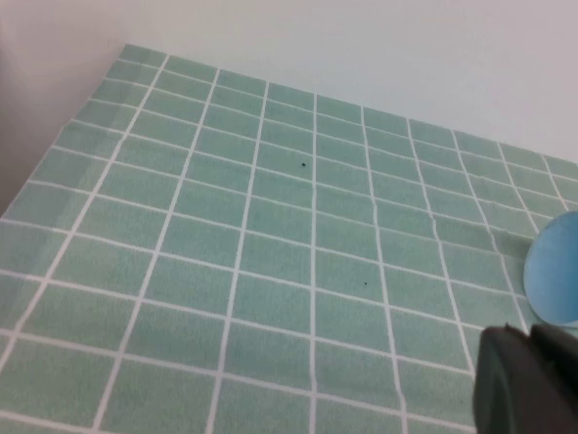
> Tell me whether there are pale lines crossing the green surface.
Yes, there are.
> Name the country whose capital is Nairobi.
Kenya
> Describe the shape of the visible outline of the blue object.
Rounded, cut off by the photo's edge
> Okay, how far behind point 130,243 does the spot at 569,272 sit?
How much farther the spot at 569,272 is than point 130,243 from the camera: 6.3 centimeters.
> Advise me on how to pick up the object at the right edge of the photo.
Move the camera to bring all of it into view first, then grip it gently by its edge.
